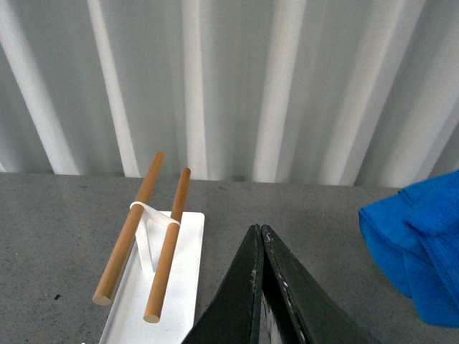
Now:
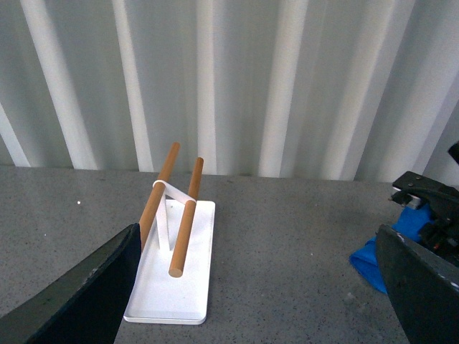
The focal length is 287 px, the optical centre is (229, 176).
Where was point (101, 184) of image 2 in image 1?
[82, 192]
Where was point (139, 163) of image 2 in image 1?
[124, 167]
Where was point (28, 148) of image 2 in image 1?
[2, 153]
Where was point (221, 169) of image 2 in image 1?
[213, 173]
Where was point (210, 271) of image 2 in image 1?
[197, 296]
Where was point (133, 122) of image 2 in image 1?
[114, 124]
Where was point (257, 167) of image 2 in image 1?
[252, 171]
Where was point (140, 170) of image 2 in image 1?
[126, 175]
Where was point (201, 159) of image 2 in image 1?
[188, 169]
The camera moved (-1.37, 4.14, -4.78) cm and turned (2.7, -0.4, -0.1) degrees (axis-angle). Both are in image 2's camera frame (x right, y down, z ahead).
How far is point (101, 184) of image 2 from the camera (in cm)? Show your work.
In image 1: (82, 192)
Lens distortion: small
With the camera's turn undone = (82, 192) rotated by (-2.7, 0.4, 0.1) degrees = (84, 205)
Shift in y = 205 − 184 = 21 px
Pixels from centre = 205 − 176 = 29 px
Depth = (focal length × move down − pixels from centre × move ahead) / shift = (287 × 4.14 − 29 × (-4.78)) / 21 = (1188.18 − (-138.62)) / 21 = 1326.8 / 21 = 63.2 cm
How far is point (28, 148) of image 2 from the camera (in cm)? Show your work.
In image 1: (2, 153)
Lens distortion: small
With the camera's turn undone = (2, 153) rotated by (-2.7, 0.4, 0.1) degrees = (6, 166)
Shift in x = 6 − 28 = -22 px
Pixels from centre = 6 − 229 = -223 px
Depth = (focal length × move right − pixels from centre × move ahead) / shift = (287 × (-1.37) − (-223) × (-4.78)) / (-22) = (-393.19 − 1065.94) / (-22) = -1459.13 / (-22) = 66.3 cm
